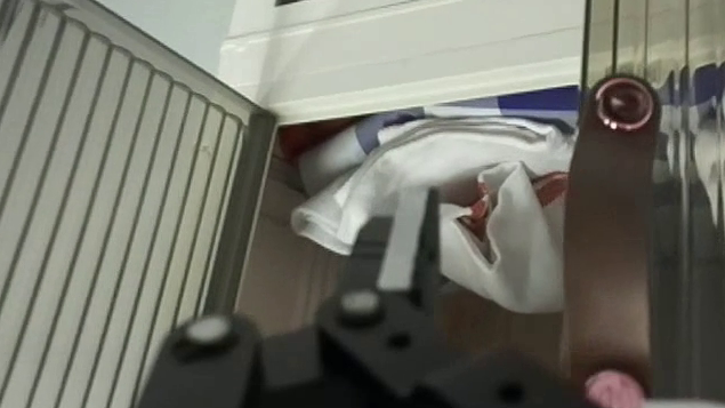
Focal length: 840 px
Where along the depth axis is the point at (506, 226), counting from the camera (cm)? 42.8 cm
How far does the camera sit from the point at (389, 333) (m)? 0.113 m
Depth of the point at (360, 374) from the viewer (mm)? 110 mm
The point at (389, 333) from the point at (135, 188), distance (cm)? 28.2 cm
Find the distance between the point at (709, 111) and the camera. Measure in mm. 335 mm
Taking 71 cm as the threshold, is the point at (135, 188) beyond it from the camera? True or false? false
